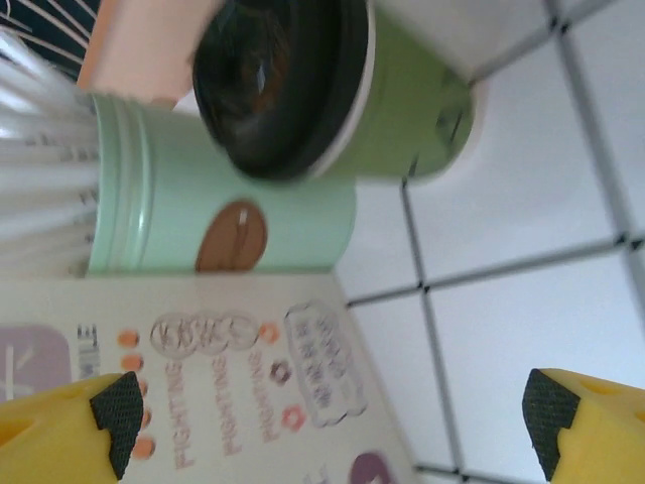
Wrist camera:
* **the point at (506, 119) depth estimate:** 194 mm.
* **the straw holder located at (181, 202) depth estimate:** 195 mm.
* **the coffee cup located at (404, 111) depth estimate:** 154 mm.
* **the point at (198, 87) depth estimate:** 167 mm.
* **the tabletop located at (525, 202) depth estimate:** 186 mm.
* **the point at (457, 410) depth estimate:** 210 mm.
